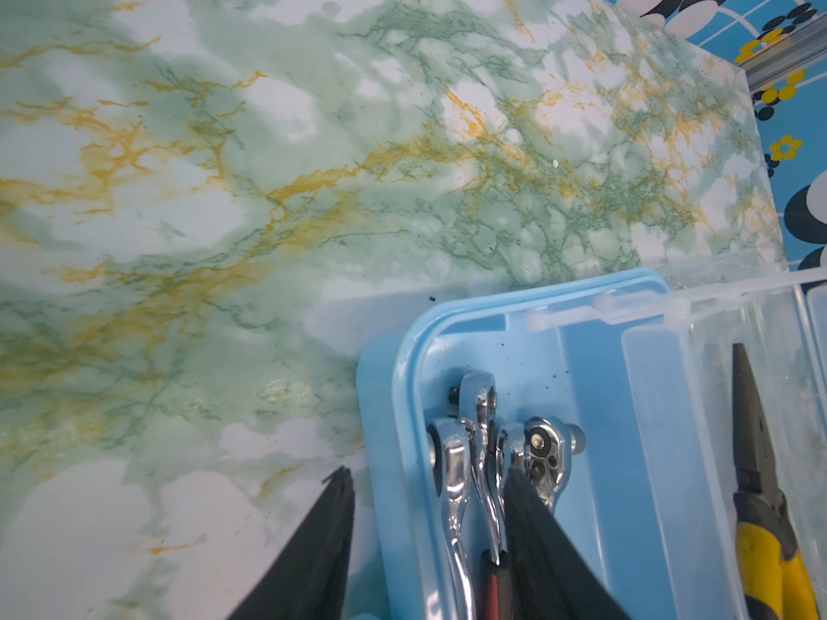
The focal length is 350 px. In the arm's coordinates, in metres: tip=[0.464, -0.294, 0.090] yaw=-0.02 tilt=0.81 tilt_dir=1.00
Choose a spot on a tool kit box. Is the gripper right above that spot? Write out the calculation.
Tool kit box: at (600, 360)
Going straight down, the gripper lands at: (418, 483)
Gap right in the picture ≈ 0.145 m
Gap up in the picture ≈ 0.032 m
Picture right, in the arm's axes = (cos(yaw), sin(yaw)) = (cos(-0.02), sin(-0.02)) = (1.000, -0.020)
Picture up, in the arm's axes = (-sin(yaw), cos(yaw)) = (0.020, 1.000)
Move = gap right * picture right + gap up * picture up = 0.145 * (1.000, -0.020) + 0.032 * (0.020, 1.000) = (0.146, 0.029) m
New position = tip + move = (0.464, -0.294) + (0.146, 0.029) = (0.610, -0.265) m
Distance to move = sqrt(0.146^2 + 0.029^2) = 0.149 m
Lined up (within 0.02 m)? 0.149 >= 0.02, so no
